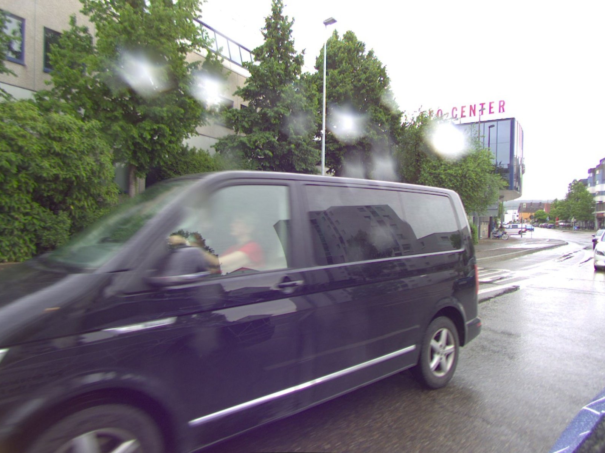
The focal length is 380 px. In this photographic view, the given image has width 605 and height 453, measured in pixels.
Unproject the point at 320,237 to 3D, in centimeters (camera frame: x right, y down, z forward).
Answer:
(12, 8, 269)

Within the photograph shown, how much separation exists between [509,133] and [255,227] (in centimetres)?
4133

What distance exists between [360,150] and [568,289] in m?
19.0

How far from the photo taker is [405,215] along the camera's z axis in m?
3.34

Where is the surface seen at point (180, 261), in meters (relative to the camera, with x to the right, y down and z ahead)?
(-1.20, 0.34, 3.67)

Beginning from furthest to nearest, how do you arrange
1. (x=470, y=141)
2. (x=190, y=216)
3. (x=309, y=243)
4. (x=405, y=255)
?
1. (x=470, y=141)
2. (x=405, y=255)
3. (x=309, y=243)
4. (x=190, y=216)

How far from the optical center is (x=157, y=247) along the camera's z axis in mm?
1995

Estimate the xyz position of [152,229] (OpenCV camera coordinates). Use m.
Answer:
(-0.81, 0.02, 2.01)

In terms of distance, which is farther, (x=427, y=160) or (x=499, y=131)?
(x=499, y=131)

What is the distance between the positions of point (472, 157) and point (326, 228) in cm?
2736

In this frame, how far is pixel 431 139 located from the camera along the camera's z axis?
28097 mm

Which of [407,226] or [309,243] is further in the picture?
[407,226]

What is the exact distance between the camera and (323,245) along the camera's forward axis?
273 centimetres

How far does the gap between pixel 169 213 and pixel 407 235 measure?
86.8 inches

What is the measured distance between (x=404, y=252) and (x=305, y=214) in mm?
1158

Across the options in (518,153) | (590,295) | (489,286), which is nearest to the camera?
(590,295)

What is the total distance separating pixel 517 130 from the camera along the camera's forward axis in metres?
37.3

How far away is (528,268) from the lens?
13.8 m

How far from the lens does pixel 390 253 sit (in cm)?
313

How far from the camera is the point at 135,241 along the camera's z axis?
1972 millimetres

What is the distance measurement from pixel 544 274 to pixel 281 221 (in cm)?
1233

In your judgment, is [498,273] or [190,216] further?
[498,273]

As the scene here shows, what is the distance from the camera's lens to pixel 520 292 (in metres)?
8.82
